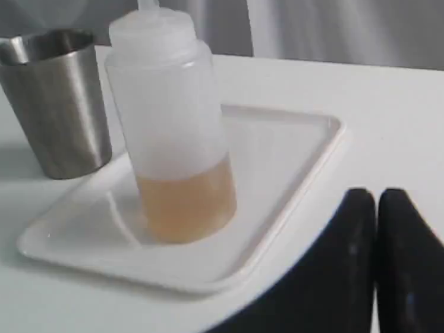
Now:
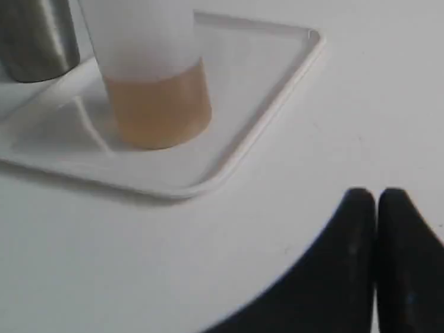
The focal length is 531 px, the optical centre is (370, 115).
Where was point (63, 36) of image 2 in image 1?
[97, 134]
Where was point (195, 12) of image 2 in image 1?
[223, 107]
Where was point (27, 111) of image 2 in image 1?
[62, 208]
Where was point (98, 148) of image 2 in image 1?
[127, 242]
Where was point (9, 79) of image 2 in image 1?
[44, 176]
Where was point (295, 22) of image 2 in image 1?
[316, 111]
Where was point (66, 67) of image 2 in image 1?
[99, 163]
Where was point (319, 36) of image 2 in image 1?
[339, 123]
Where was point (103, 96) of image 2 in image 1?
[134, 190]
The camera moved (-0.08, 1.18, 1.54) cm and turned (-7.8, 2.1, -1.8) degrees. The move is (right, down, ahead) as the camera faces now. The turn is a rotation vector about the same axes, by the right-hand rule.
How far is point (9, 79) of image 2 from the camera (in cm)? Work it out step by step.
Same point in image 1: (44, 176)
Lens distortion: small
With the camera's turn undone = (44, 176) rotated by (7.8, -2.1, 1.8) degrees = (18, 93)
Disparity in y = 93 - 79 = 14 px
Pixels from centre = 93 - 115 = -22 px
Depth = (focal length × move down - pixels from centre × move ahead) / disparity = (531 × 1.18 - (-22) × 1.54) / 14 = (626.58 - (-33.88)) / 14 = 660.46 / 14 = 47.2 cm
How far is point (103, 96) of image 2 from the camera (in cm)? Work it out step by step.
Same point in image 1: (134, 190)
Lens distortion: small
With the camera's turn undone = (134, 190) rotated by (7.8, -2.1, 1.8) degrees = (111, 110)
Disparity in y = 110 - 96 = 14 px
Pixels from centre = 110 - 115 = -5 px
Depth = (focal length × move down - pixels from centre × move ahead) / disparity = (531 × 1.18 - (-5) × 1.54) / 14 = (626.58 - (-7.7)) / 14 = 634.28 / 14 = 45.3 cm
